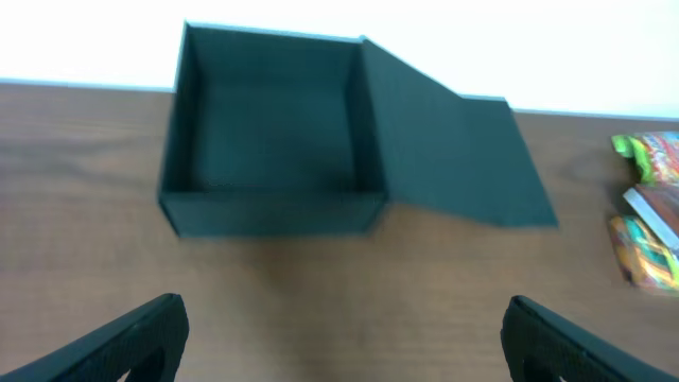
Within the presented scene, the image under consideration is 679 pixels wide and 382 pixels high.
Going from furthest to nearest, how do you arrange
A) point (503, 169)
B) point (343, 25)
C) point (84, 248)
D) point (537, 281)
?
point (503, 169) > point (343, 25) > point (537, 281) > point (84, 248)

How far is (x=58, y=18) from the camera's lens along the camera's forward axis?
1.177 feet

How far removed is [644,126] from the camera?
0.545 m

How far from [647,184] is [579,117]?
0.134 metres

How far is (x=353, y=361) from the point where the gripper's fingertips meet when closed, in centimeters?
23.1

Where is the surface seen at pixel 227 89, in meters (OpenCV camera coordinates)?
(-0.138, -0.122, 0.412)

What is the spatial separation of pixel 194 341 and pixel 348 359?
0.424 feet

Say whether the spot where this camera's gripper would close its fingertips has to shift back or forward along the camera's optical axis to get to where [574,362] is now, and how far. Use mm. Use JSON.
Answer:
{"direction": "back", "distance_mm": 28}

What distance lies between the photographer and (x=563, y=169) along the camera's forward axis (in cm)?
46.1

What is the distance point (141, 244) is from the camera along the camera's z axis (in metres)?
0.307

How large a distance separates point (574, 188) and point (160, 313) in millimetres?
504

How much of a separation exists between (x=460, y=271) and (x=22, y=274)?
392mm

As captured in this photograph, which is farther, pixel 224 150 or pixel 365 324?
pixel 224 150

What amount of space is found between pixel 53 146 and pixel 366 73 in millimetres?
319

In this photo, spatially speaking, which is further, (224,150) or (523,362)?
(224,150)

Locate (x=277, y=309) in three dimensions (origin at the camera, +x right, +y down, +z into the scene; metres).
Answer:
(-0.058, 0.104, 0.305)

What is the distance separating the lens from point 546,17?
40.5cm

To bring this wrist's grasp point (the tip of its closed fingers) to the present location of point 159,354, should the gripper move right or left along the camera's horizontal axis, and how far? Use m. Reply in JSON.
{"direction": "left", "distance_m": 0.044}

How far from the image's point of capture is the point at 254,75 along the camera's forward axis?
16.08 inches

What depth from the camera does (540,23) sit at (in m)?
0.413

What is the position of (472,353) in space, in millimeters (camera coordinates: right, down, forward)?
(121, 152, 320)

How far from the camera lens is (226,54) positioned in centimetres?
38.0

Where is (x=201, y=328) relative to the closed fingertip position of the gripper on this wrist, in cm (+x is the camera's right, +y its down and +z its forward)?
(-11.7, 8.0, 19.0)

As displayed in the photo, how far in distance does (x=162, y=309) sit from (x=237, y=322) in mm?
229

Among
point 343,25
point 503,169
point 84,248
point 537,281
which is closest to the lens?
point 84,248

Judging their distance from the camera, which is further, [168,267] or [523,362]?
[168,267]

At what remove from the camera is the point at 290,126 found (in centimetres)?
40.4
